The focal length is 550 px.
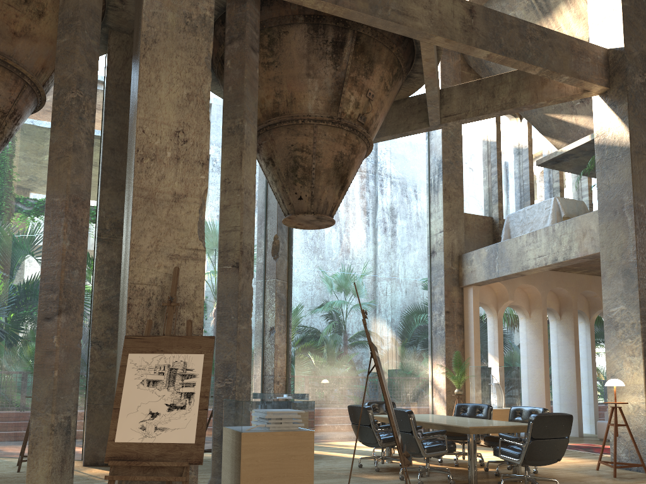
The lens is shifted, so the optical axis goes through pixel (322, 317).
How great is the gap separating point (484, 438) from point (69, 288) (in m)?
5.54

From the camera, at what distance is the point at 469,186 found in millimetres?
58215

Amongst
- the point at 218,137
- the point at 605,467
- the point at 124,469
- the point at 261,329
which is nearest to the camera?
the point at 124,469

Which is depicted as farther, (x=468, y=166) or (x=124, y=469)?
(x=468, y=166)

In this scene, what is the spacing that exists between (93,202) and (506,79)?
2033 inches

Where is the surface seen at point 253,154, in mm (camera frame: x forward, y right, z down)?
(6767, -851, -1981)

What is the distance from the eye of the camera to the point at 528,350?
13.1 m

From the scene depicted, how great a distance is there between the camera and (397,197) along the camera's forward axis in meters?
55.8

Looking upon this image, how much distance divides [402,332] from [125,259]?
47.0 m

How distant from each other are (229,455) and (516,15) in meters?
11.0

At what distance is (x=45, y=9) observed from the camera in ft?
21.7

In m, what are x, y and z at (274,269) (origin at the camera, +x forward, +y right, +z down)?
(10.89, -0.95, -0.93)

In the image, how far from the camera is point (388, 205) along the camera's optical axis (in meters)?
55.5

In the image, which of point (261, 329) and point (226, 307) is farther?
point (261, 329)

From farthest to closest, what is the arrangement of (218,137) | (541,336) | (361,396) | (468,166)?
(468,166) > (361,396) > (218,137) > (541,336)

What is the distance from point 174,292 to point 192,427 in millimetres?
1100

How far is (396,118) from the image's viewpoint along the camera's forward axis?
10.1 meters

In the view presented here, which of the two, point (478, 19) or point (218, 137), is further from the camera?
point (218, 137)

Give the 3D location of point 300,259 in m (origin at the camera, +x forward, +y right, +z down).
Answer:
(52.00, -2.10, -5.35)

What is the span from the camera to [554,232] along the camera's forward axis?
982 cm

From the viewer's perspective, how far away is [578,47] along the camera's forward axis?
8.27 m

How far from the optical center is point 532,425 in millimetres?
5877

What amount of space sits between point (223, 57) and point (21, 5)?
269 cm
